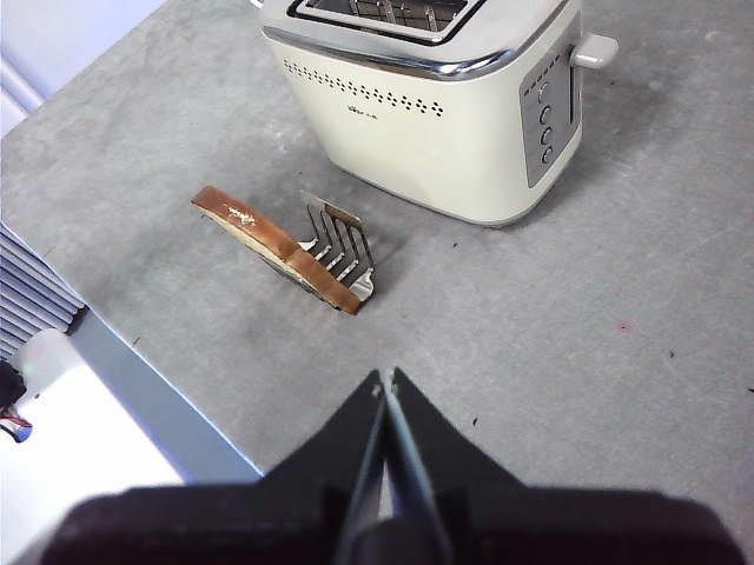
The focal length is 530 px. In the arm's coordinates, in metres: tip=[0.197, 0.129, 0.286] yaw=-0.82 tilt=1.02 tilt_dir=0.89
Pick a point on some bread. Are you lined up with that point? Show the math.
Bread: at (255, 230)
Spot straight below the gripper: below the image
Gap right in the image ≈ -0.127 m
Gap up in the image ≈ 0.202 m
Image right, in the arm's axes = (cos(yaw), sin(yaw)) = (cos(-0.82), sin(-0.82)) = (0.682, -0.731)
Image up, in the arm's axes = (-sin(yaw), cos(yaw)) = (0.731, 0.682)
Move = gap right × image right + gap up × image up = -0.127 × (0.682, -0.731) + 0.202 × (0.731, 0.682) = (0.061, 0.231) m
Target = tip + move = (0.197, 0.129) + (0.061, 0.231) = (0.258, 0.360) m
Distance to move = √(0.061² + 0.231²) = 0.239 m
Lined up (within 0.02 m)? 0.239 ≥ 0.02, so no
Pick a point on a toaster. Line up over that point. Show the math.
Toaster: at (443, 100)
Spot straight below the gripper: below the image
Gap right in the image ≈ 0.014 m
Gap up in the image ≈ 0.262 m
Image right, in the arm's axes = (cos(yaw), sin(yaw)) = (cos(-0.82), sin(-0.82)) = (0.682, -0.731)
Image up, in the arm's axes = (-sin(yaw), cos(yaw)) = (0.731, 0.682)
Move = gap right × image right + gap up × image up = 0.014 × (0.682, -0.731) + 0.262 × (0.731, 0.682) = (0.201, 0.168) m
Target = tip + move = (0.197, 0.129) + (0.201, 0.168) = (0.398, 0.297) m
Distance to move = √(0.201² + 0.168²) = 0.262 m
Lined up already (within 0.02 m)? 0.262 ≥ 0.02, so no
